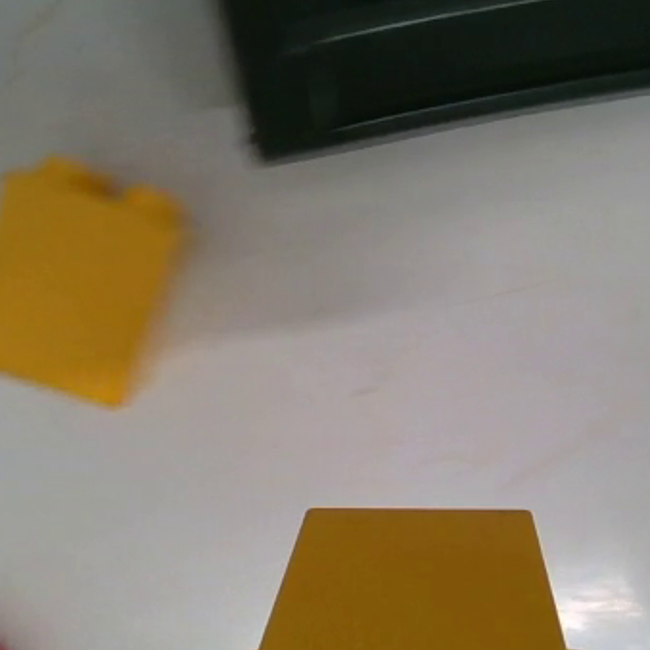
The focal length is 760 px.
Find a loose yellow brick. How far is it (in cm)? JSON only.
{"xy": [71, 280], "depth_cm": 14.2}
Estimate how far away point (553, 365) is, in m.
0.19
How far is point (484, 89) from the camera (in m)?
0.15
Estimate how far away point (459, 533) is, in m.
0.09
